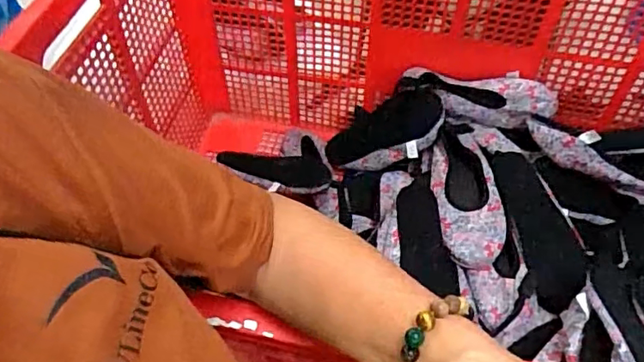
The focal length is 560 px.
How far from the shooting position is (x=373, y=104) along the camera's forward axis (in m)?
1.11

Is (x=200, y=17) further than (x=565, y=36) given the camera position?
Yes

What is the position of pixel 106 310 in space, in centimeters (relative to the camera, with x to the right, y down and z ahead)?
(-8.5, 5.1, 22.2)

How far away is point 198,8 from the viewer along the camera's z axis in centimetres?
102.9

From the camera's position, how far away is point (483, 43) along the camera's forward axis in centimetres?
94.7

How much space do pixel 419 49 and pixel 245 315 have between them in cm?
70.1

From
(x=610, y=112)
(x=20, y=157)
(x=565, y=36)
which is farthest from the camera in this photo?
(x=610, y=112)

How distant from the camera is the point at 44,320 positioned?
208 millimetres

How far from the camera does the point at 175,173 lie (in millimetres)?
318

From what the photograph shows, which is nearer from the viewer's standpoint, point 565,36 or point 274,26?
point 565,36

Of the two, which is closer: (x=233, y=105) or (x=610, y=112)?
(x=610, y=112)

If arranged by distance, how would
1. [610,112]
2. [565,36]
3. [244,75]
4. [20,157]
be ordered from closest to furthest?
1. [20,157]
2. [565,36]
3. [610,112]
4. [244,75]

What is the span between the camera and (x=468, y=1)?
89.4cm

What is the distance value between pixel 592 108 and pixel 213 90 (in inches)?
28.57

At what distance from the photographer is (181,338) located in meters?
0.24

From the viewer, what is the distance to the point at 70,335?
211 millimetres

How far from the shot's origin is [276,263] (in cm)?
36.6

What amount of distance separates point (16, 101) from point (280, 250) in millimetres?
183

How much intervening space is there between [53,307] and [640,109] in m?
1.03

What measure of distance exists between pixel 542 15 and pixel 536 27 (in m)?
0.02

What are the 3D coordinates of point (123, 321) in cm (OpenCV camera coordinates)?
(-8.0, 5.6, 22.5)

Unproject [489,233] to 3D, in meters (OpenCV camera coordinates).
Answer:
(0.263, 0.083, 0.885)

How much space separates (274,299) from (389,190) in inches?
25.22
